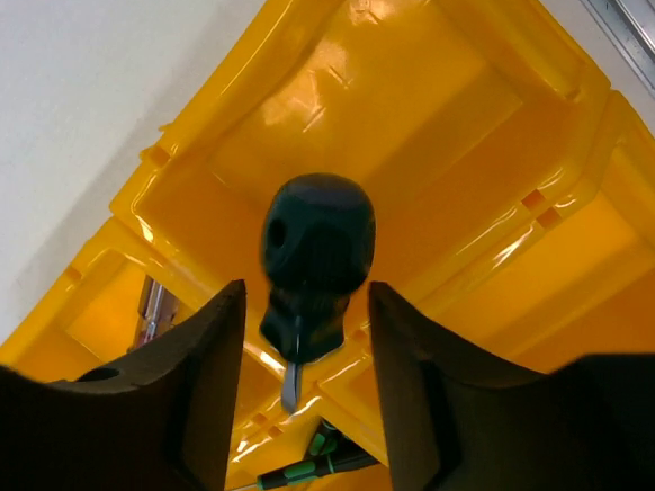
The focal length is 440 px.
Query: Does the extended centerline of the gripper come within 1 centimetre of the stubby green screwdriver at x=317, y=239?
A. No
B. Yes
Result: A.
